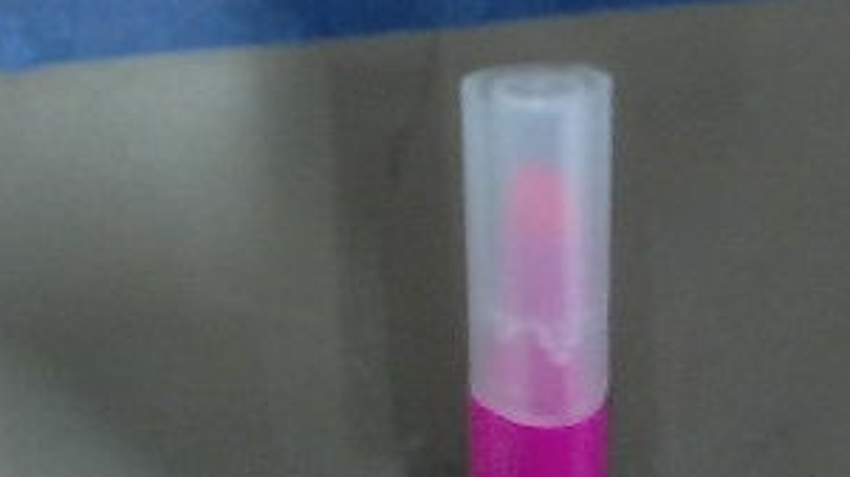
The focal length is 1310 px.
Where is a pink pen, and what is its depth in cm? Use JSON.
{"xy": [535, 119], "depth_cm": 13.3}
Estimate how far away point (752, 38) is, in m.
0.142
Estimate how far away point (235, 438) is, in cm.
15.4
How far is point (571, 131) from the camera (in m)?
0.133
